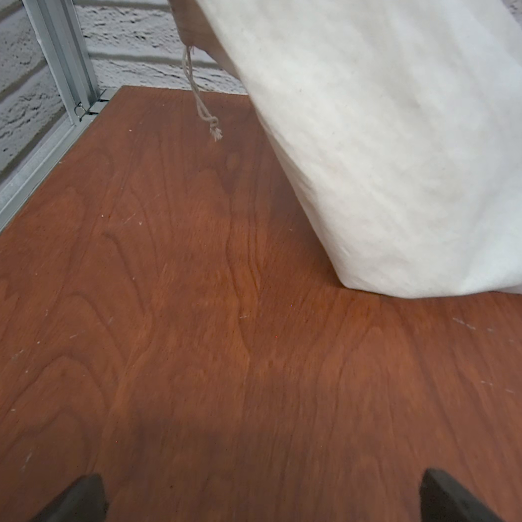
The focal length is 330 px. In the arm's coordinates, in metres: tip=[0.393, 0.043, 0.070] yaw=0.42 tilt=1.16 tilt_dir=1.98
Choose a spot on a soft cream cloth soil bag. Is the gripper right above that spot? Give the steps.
Soft cream cloth soil bag: pixel (431, 150)
Where the gripper would land: (261, 518)
Gap right in the image ~ 0.076 m
Gap up in the image ~ 0.121 m
Image right, in the arm's axes = (cos(yaw), sin(yaw)) = (cos(0.42), sin(0.42)) = (0.913, 0.408)
Image up, in the arm's axes = (-sin(yaw), cos(yaw)) = (-0.408, 0.913)
Move = gap right * image right + gap up * image up = 0.076 * (0.913, 0.408) + 0.121 * (-0.408, 0.913) = (0.020, 0.141) m
Target = tip + move = (0.393, 0.043) + (0.020, 0.141) = (0.413, 0.184) m
Length of the move = sqrt(0.020**2 + 0.141**2) = 0.142 m
Lined up (within 0.02 m)? 0.142 >= 0.02, so no
